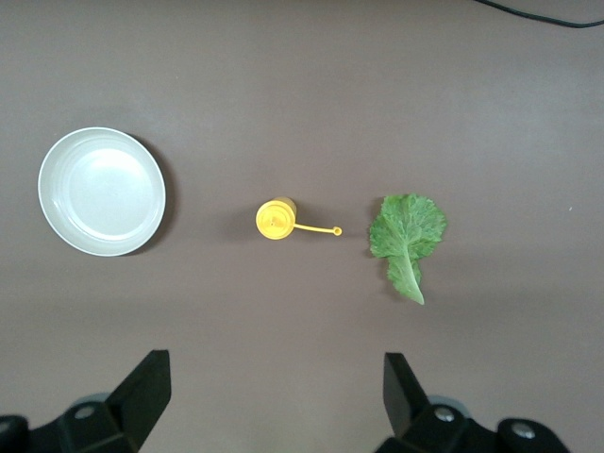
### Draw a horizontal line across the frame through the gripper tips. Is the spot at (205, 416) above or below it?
below

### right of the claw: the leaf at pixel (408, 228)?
yes

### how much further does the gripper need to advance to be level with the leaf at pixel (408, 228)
roughly 40.3 cm

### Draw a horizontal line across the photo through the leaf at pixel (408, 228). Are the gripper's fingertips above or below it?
below

